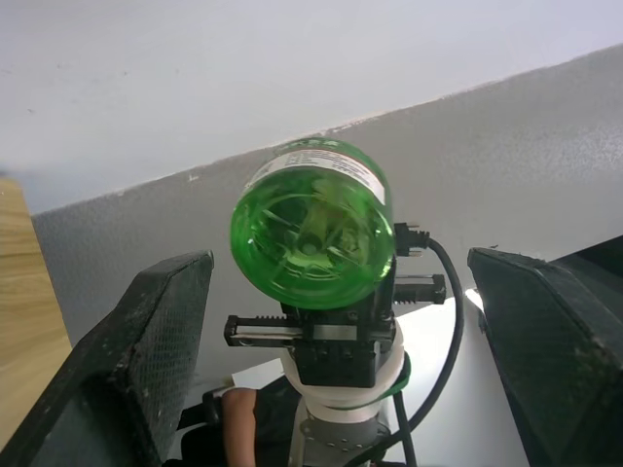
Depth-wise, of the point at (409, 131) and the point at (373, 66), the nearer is the point at (373, 66).
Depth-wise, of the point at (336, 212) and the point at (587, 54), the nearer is the point at (336, 212).
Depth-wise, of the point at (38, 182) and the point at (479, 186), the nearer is the point at (38, 182).
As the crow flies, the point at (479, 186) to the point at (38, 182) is 74.4 cm.
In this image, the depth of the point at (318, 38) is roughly 35.3 cm.
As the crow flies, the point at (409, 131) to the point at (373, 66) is 27.5 cm.
